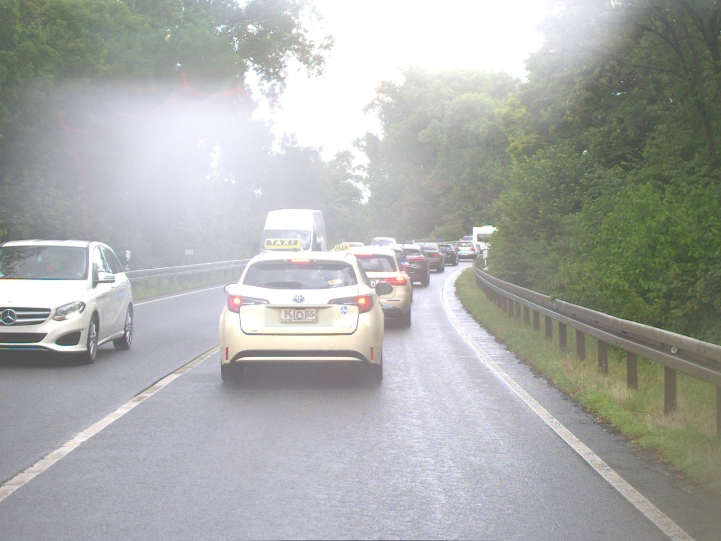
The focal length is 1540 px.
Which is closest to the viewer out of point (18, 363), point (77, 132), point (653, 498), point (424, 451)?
point (653, 498)

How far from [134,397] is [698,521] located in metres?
7.82

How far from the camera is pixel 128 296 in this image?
2104cm

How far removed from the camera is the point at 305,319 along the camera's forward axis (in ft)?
51.8

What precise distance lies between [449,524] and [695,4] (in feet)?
75.3

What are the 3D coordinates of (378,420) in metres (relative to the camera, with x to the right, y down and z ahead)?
(0.16, 1.28, 13.31)

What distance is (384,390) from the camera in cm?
1598

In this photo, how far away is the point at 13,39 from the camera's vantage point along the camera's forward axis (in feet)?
128

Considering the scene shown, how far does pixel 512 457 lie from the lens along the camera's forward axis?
433 inches

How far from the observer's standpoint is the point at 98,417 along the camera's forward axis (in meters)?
13.7

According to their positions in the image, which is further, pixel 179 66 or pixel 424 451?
pixel 179 66

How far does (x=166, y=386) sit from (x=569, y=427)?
16.7ft

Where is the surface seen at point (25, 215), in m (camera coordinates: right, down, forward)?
(-9.71, -1.57, 44.79)

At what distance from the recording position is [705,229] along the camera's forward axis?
21967 mm

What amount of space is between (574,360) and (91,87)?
29808mm

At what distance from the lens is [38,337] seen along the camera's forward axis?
1970cm

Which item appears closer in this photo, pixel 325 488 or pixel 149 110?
pixel 325 488

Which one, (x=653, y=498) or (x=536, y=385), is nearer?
(x=653, y=498)

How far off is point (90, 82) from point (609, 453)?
1484 inches

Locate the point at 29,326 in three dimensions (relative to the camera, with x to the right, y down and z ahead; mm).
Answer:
(-4204, 709, 19563)

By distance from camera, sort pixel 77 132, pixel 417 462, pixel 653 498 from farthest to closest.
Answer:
1. pixel 77 132
2. pixel 417 462
3. pixel 653 498

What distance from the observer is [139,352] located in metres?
21.7

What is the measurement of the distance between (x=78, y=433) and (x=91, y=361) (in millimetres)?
7533
